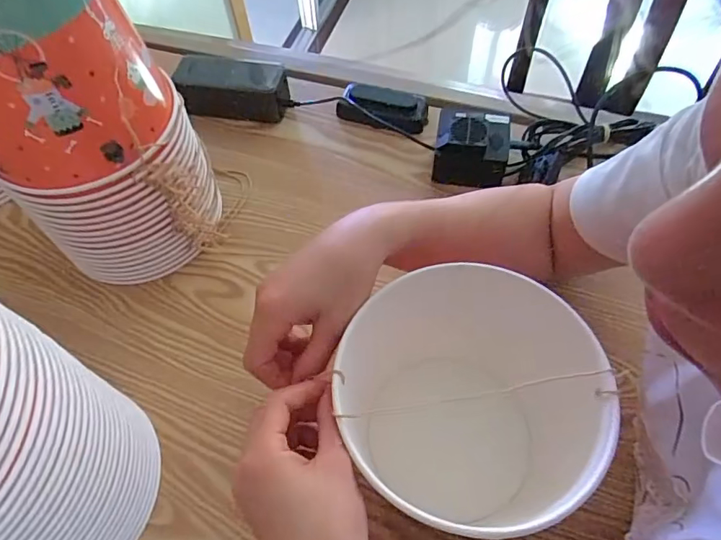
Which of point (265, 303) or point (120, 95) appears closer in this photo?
point (265, 303)

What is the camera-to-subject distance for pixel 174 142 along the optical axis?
0.409m

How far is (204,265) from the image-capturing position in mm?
501

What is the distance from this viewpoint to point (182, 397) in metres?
0.429

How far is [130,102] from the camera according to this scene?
0.364 metres

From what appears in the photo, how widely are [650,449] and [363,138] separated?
425 millimetres

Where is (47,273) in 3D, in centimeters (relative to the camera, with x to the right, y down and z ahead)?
(-31.8, 0.4, 50.0)

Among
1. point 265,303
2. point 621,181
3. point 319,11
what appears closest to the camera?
point 265,303

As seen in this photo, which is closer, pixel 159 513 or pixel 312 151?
pixel 159 513

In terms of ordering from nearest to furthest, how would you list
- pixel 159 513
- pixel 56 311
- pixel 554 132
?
1. pixel 159 513
2. pixel 56 311
3. pixel 554 132

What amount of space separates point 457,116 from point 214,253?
0.964 feet

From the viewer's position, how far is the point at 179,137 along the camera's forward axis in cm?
42.0

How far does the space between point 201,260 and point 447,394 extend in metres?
0.278

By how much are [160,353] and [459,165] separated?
1.168ft

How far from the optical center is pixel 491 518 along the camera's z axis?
366 millimetres

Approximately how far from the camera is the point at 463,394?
0.413m

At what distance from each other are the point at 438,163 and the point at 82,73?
336mm

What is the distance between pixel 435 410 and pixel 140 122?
32.6 cm

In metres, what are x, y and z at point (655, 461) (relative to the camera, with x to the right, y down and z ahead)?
(0.213, 0.138, 0.354)

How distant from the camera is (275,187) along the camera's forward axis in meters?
0.556

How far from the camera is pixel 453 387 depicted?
1.361ft

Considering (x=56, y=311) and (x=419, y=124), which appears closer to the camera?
(x=56, y=311)

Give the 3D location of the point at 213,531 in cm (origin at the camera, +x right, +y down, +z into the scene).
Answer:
(-11.1, 19.9, 37.3)
